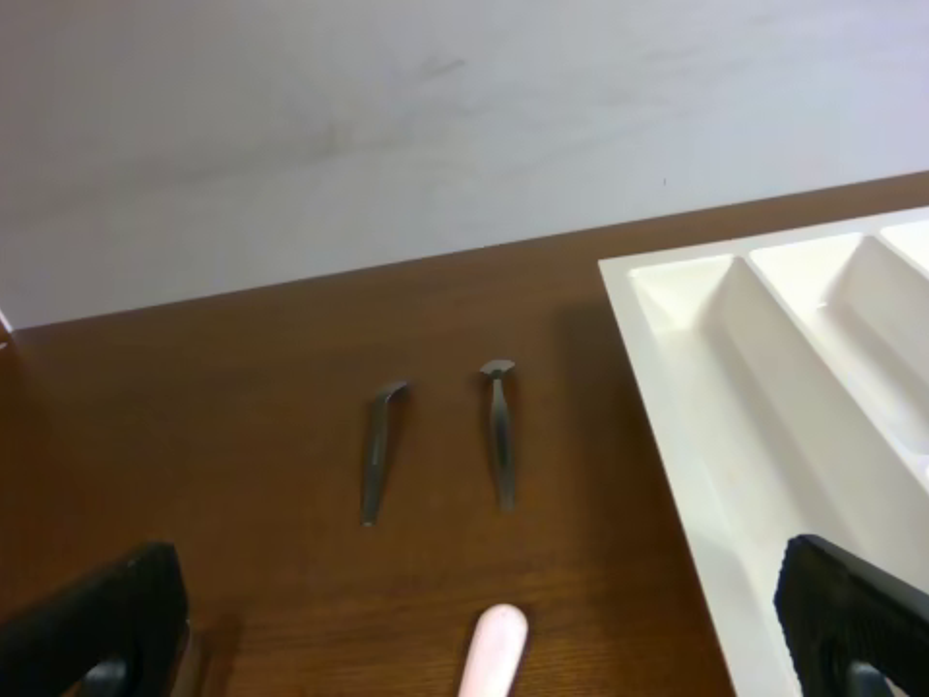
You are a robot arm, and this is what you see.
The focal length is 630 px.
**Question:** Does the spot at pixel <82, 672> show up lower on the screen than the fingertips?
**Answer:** Yes

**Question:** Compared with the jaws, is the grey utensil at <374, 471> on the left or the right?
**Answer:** Left

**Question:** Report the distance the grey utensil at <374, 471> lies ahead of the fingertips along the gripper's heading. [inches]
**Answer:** 9.0 in

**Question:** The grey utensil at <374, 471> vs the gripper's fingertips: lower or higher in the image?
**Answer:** Higher

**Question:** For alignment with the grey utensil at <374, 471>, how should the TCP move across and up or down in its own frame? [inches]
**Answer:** Left by 2.6 in, then down by 6.1 in

